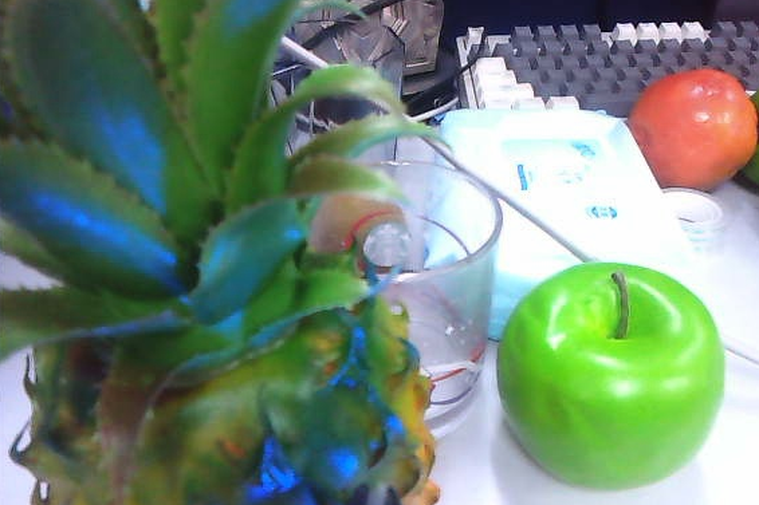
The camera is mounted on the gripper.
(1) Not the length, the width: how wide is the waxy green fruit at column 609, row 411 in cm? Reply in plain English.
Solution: From the image, the width of the waxy green fruit at column 609, row 411 is estimated at 7.4 centimetres.
